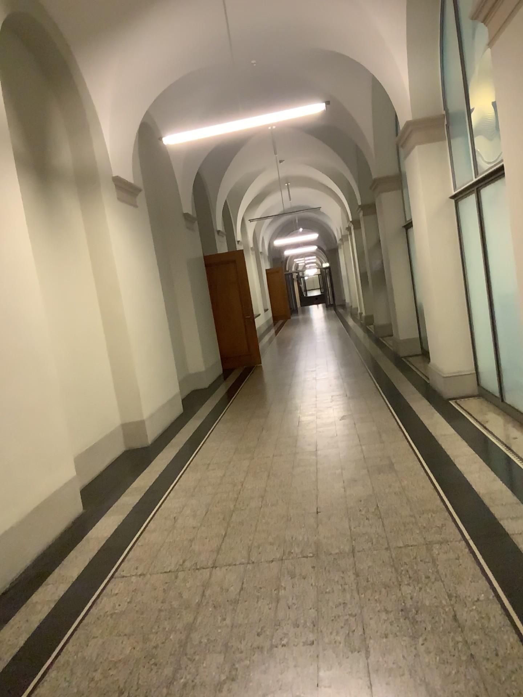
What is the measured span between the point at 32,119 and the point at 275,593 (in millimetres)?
4050

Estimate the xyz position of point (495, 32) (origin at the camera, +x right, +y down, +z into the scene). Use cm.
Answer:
(139, -187, 346)

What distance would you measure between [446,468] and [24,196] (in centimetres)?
373

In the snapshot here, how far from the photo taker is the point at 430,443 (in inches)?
191

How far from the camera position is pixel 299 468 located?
4.74 metres

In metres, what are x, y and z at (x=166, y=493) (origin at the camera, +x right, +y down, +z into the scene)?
(-0.77, 1.17, 4.63)

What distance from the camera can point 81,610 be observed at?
10.0 ft

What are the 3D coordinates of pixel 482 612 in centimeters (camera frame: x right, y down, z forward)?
(95, 115, 251)

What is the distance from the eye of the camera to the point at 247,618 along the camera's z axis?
2.73 metres

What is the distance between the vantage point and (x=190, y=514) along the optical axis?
4117 millimetres

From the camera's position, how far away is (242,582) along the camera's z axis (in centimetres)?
306

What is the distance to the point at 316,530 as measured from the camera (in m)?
3.56

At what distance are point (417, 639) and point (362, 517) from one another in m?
1.28

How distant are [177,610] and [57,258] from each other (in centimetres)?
313

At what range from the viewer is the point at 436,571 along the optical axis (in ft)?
9.49

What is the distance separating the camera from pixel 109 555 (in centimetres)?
368

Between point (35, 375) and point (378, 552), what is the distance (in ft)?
8.71
